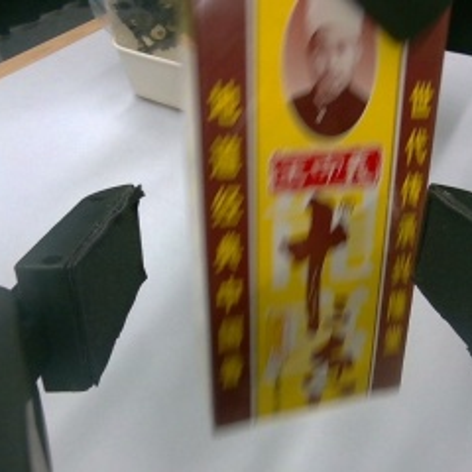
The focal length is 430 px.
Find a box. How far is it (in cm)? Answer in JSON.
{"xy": [313, 109], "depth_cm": 9.4}
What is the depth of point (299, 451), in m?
0.183
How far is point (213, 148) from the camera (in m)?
0.091
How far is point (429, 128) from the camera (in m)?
0.102
